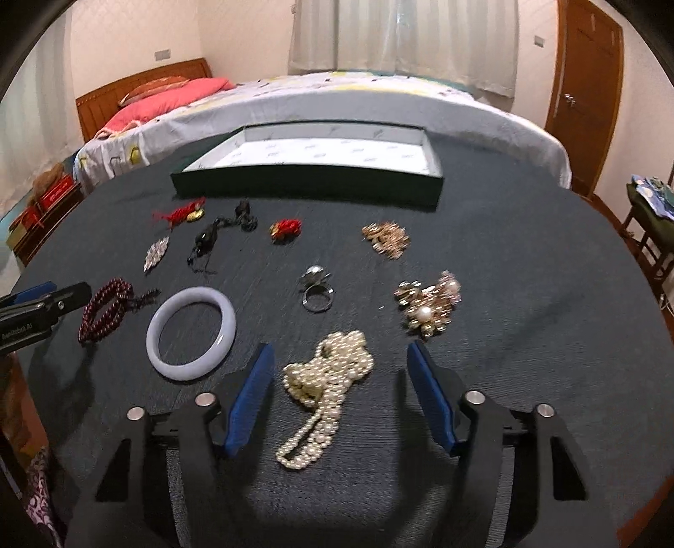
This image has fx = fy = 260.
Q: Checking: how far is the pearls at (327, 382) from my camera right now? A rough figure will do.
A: The pearls at (327, 382) sits about 0.12 m away.
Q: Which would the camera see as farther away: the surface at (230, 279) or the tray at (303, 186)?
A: The tray at (303, 186), it's more distant.
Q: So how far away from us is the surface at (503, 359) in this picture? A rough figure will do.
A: Approximately 0.13 m.
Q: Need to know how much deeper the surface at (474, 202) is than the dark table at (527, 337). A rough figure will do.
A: Roughly 0.12 m.
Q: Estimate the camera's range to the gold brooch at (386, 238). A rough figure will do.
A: That's 0.20 m.
